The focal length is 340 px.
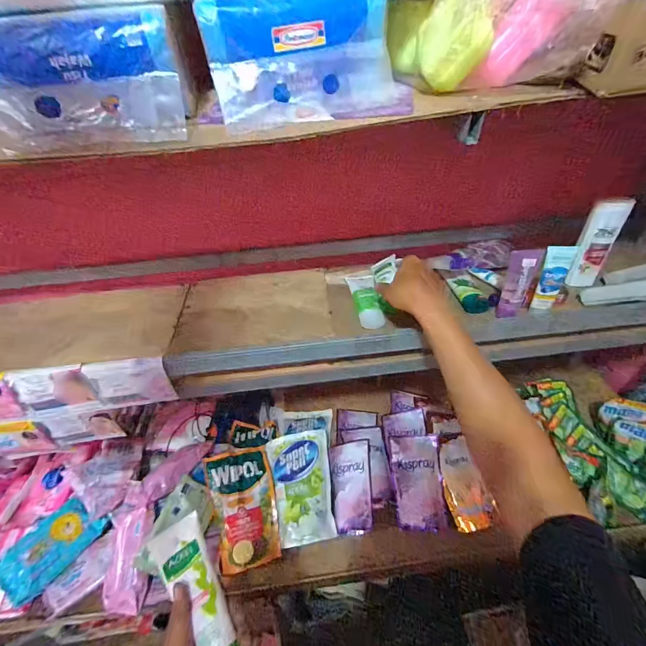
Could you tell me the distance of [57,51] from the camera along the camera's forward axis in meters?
0.316

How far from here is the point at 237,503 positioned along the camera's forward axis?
2.351 feet

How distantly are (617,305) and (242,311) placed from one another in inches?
26.70

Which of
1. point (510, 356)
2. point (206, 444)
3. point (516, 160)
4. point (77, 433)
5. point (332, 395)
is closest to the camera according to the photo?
point (77, 433)

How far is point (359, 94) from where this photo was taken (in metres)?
0.374

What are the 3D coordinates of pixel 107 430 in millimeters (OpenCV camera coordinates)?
(-368, 184, 573)

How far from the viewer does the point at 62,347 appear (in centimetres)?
61.8

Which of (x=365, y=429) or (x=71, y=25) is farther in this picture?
(x=365, y=429)

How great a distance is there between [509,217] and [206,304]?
0.691 metres

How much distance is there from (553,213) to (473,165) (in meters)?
0.197

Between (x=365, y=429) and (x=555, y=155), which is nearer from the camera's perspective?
(x=555, y=155)

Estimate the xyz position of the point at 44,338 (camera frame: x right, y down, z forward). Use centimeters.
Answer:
(-52.1, 2.8, 62.8)

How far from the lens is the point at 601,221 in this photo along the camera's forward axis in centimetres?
58.8

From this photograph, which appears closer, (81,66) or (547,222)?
(81,66)

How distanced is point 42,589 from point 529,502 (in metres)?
0.895

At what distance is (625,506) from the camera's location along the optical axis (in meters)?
0.715

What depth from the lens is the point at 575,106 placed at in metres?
0.618

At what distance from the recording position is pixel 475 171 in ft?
2.405

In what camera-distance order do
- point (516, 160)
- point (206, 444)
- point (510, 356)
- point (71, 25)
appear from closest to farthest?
point (71, 25) → point (510, 356) → point (516, 160) → point (206, 444)

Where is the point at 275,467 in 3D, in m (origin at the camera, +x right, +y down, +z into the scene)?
(-0.109, 0.333, 0.774)

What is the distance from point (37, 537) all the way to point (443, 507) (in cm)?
84.6

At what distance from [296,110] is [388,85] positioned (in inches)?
4.20

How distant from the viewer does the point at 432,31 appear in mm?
340
